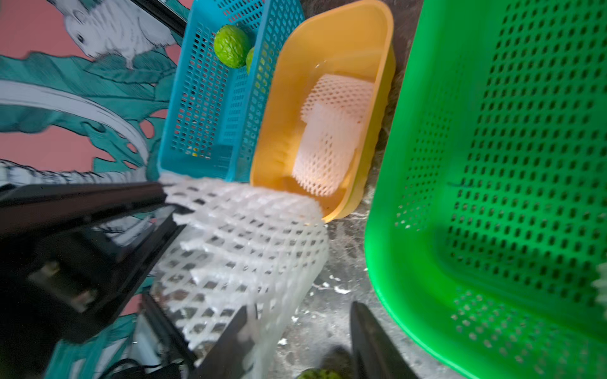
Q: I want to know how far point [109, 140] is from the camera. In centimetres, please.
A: 52.7 centimetres.
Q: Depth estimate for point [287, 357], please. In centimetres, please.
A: 31.0 centimetres.
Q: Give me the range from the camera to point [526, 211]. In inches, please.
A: 7.1 inches.
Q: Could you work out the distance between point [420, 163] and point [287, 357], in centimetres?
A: 30.3 centimetres.
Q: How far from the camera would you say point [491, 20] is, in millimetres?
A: 213 millimetres.
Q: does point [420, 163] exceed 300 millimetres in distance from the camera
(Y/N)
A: N.
